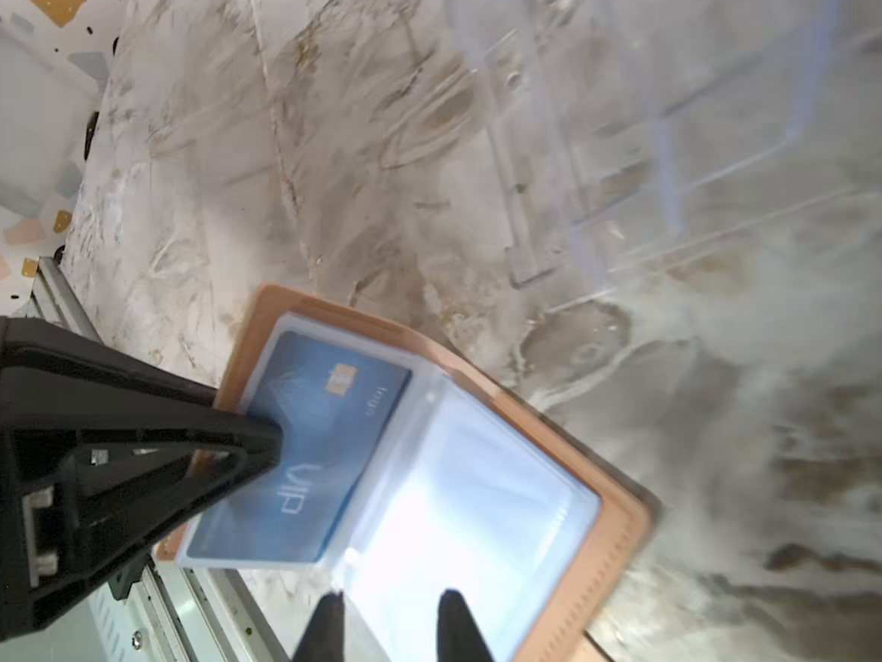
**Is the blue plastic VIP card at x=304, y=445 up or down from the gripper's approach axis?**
The gripper should go down.

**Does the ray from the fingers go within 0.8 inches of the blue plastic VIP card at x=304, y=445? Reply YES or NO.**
NO

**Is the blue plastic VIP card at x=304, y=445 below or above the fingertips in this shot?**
The blue plastic VIP card at x=304, y=445 appears above the fingertips in the shot.

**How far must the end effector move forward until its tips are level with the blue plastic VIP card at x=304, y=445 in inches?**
Something like 3.3 inches.

